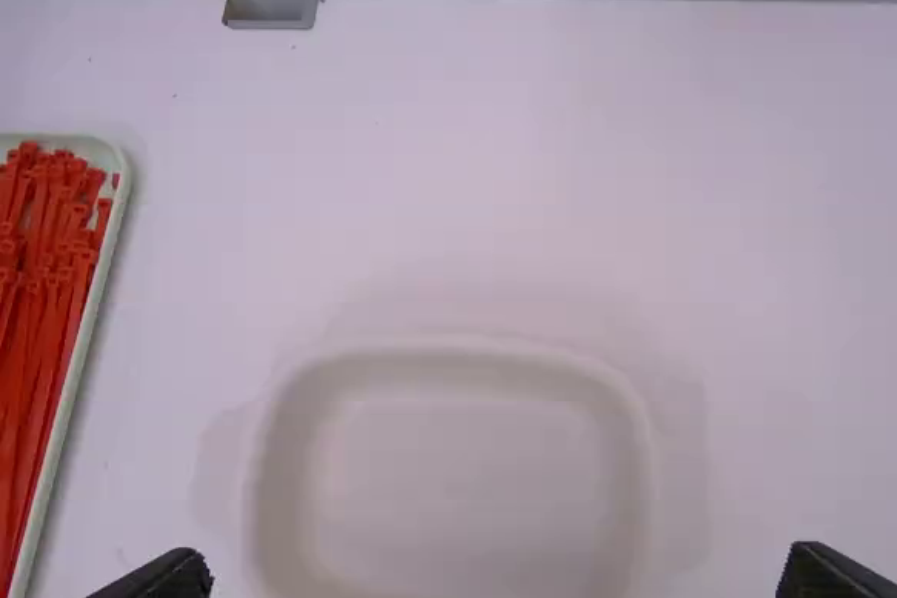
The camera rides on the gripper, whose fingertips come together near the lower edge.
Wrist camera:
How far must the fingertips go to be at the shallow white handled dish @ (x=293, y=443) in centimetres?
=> 23.6 cm.
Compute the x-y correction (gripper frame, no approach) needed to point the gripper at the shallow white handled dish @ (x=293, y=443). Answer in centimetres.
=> Left 10.4 cm, then down 10.0 cm.
